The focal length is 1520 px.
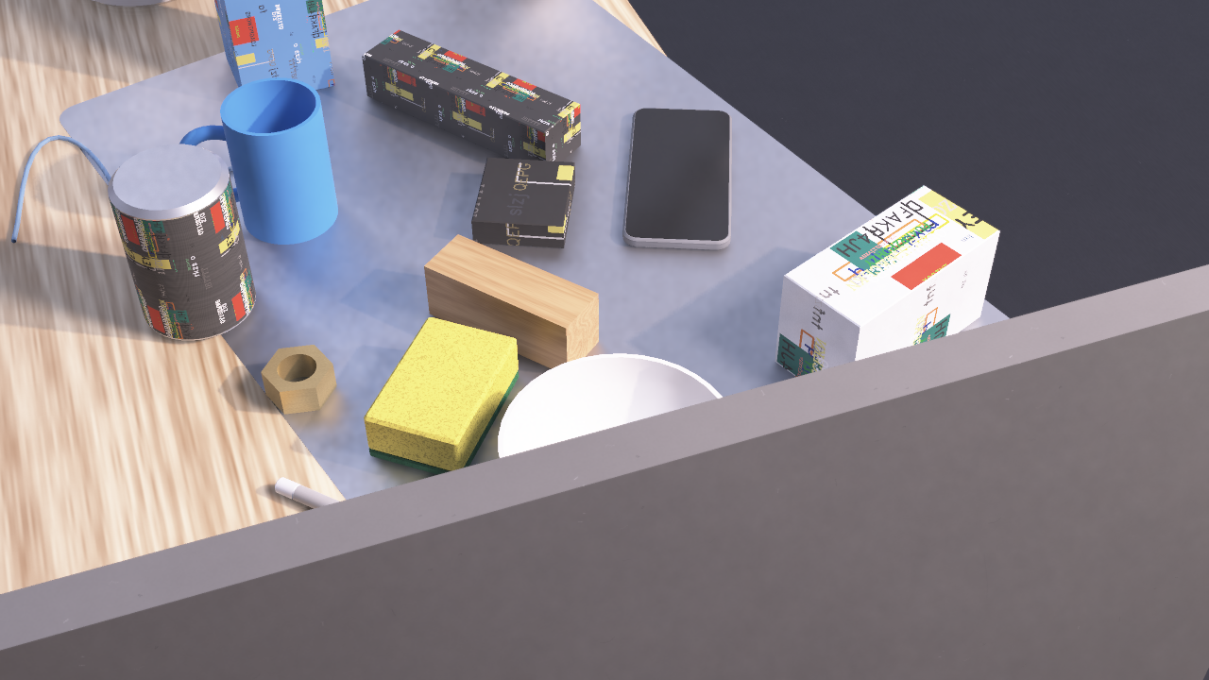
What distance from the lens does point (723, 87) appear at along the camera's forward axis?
2306mm

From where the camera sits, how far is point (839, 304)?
2.971ft

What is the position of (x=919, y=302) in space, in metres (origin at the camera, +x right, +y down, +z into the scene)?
(0.193, -0.023, 0.930)

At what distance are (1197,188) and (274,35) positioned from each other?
1457 mm

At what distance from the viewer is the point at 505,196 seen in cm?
106.6

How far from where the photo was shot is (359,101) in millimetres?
1184

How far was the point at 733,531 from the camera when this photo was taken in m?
0.515

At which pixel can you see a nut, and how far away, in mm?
(297, 367), 963 mm

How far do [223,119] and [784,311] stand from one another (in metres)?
0.393

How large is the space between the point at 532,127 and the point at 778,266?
0.207 m

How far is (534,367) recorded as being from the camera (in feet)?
3.198

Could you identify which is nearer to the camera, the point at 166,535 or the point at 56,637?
the point at 56,637

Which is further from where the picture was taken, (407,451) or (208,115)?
(208,115)

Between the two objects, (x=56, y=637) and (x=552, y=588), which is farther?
(x=552, y=588)

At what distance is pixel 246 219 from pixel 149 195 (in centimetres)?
13.8

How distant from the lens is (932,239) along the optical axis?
948 millimetres

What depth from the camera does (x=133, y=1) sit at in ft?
4.182

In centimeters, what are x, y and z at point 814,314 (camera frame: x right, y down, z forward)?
(12.7, -1.6, 92.0)
